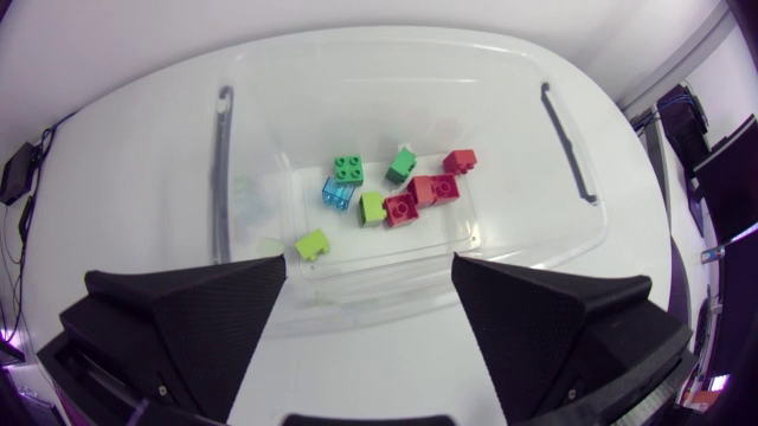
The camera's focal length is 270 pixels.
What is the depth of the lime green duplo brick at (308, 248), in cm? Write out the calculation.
Physical span ~ 3.1 cm
Opposite edges: (299, 254), (325, 238)
Apparent span = sqrt((325 - 299)**2 + (254 - 238)**2) = 31 px
Distance = focal length * physical span / apparent span = 270 * 3.1 / 31 = 27.0 cm
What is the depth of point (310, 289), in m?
0.28
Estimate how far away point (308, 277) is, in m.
0.28
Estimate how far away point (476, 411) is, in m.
0.24
